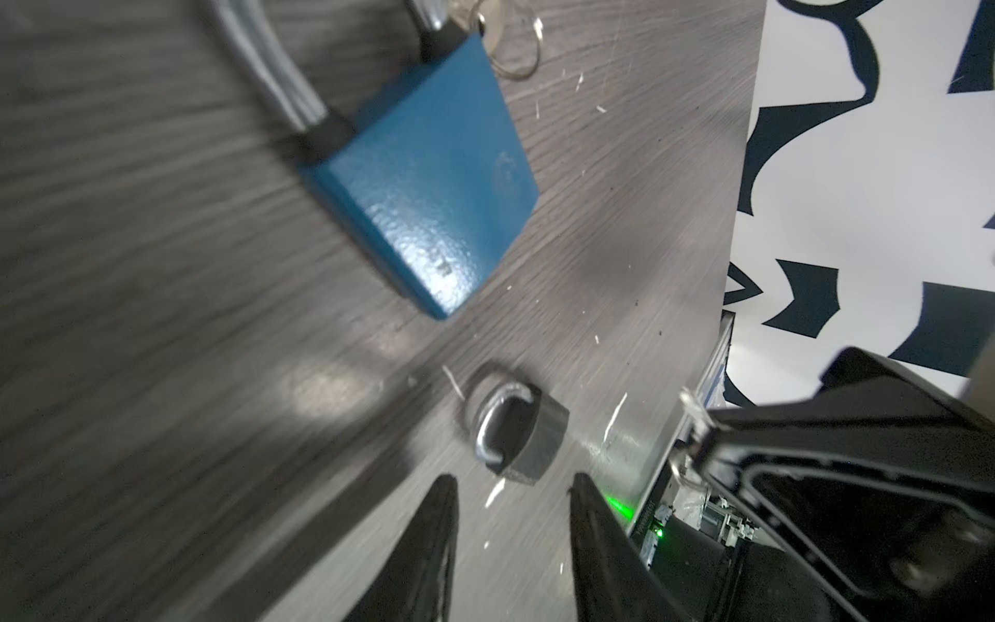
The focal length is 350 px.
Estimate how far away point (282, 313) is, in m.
0.067
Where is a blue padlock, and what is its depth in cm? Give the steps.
Position in the image: (423, 180)
Opposite edges: (300, 174), (489, 68)
Size in the image = √((489 − 300)² + (174 − 68)²) = 217 px
True size ≈ 4.3 cm
Depth = focal length × true size / size in the image = 350 × 4.3 / 217 = 6.9 cm
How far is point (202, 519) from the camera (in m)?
0.064
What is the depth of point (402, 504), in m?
0.101
